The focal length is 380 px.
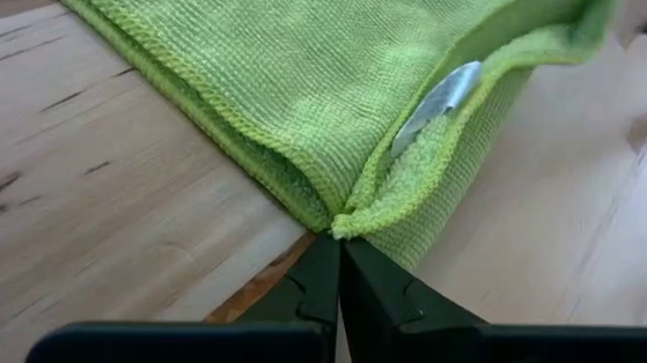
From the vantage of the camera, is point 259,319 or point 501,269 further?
point 501,269

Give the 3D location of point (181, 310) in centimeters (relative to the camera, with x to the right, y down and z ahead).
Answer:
(-3.5, 3.2, 9.1)

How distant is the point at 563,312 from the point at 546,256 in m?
0.022

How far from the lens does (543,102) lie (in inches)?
7.35

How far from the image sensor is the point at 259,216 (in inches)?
4.49

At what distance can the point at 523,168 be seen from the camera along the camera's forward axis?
16.7 centimetres

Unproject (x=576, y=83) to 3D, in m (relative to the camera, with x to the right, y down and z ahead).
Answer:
(0.133, -0.051, 0.200)

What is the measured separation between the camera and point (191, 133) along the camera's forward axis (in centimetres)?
11.2

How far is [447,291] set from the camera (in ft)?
0.415

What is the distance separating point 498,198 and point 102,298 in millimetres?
143

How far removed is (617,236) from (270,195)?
164mm

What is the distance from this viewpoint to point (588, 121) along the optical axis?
7.66 inches

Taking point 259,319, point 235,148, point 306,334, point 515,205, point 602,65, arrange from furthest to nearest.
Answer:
1. point 602,65
2. point 515,205
3. point 235,148
4. point 259,319
5. point 306,334

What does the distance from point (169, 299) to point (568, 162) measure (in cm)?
18.2

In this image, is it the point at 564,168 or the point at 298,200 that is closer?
the point at 298,200

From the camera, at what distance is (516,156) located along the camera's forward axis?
0.168 meters

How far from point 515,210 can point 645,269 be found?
77mm

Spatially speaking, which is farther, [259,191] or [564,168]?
[564,168]

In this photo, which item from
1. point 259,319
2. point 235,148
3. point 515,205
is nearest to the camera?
point 259,319

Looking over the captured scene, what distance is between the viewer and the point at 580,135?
189 millimetres

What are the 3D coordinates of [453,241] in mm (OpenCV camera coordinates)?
(47, 22, 138)

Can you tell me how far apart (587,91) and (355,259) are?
0.188 meters

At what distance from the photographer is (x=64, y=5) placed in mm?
101
